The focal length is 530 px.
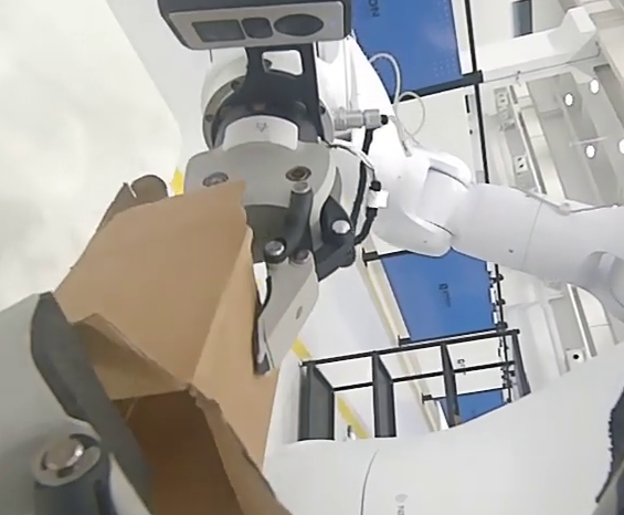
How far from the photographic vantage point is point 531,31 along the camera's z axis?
6.212 meters

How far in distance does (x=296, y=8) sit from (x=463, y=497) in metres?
0.397

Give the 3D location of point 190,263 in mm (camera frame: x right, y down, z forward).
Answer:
(-40, 2, 182)

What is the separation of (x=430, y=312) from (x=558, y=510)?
402.7 centimetres

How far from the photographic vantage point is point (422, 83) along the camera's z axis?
130.27 inches

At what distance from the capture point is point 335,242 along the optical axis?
0.775 feet

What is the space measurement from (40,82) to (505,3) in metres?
6.862

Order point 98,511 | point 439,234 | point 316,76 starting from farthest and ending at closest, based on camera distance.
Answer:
point 439,234
point 316,76
point 98,511

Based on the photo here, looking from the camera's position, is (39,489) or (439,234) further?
(439,234)

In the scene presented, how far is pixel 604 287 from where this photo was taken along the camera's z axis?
55.1 cm

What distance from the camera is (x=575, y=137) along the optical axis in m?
5.832

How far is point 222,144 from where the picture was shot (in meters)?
0.293

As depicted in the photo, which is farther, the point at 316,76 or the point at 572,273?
the point at 572,273

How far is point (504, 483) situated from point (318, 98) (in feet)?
1.095

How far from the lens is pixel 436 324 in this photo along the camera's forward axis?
14.252 ft

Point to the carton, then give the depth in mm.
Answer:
[172, 291], 170 mm

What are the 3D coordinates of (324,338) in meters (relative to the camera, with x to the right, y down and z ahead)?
(0.069, 0.467, 3.034)

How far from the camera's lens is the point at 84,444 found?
0.081 metres
